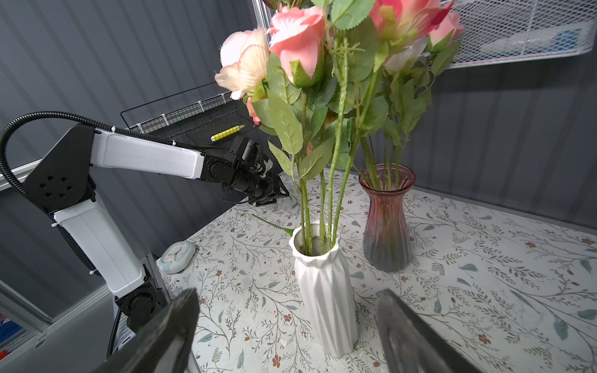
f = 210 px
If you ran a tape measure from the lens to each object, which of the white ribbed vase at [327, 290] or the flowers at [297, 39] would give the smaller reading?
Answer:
the flowers
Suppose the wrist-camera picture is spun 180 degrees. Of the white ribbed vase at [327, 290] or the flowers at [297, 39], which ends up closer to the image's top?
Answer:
the white ribbed vase
